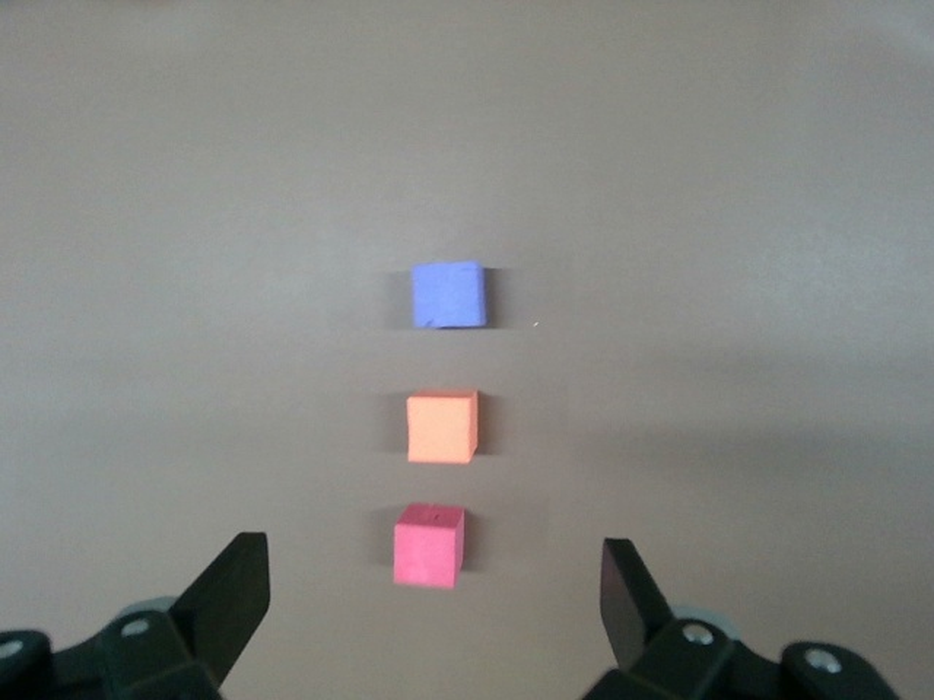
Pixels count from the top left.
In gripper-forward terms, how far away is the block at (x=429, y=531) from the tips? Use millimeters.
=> Something like 367 mm.
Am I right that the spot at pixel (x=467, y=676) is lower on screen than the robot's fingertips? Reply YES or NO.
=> YES.
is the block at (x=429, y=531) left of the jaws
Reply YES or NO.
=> YES
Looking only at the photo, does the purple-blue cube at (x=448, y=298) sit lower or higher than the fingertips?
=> In the photo, the purple-blue cube at (x=448, y=298) appears higher than the fingertips.
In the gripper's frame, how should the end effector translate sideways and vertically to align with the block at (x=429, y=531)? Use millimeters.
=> Shift 30 mm to the left and 139 mm down.
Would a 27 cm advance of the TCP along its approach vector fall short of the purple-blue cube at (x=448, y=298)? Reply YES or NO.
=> YES
